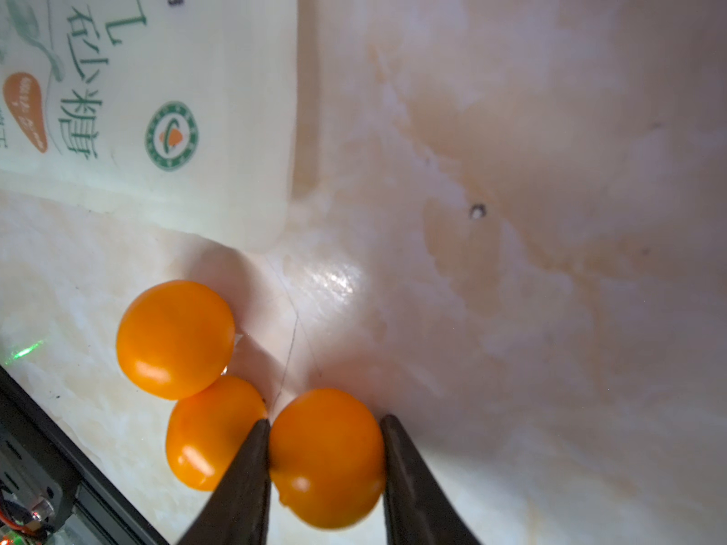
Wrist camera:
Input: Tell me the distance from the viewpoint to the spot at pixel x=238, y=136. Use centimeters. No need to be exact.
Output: The depth is 7 centimeters.
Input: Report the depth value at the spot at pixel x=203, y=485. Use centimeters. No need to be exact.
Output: It's 9 centimeters away.
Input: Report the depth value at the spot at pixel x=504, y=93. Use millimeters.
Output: I'd estimate 66 millimeters.
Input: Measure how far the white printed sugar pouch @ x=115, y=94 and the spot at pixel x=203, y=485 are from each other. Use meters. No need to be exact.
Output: My estimate is 0.11 meters.
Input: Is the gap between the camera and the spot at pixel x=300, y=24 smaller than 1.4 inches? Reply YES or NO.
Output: NO.
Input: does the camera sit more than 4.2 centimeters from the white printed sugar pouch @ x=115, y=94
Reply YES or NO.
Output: YES.
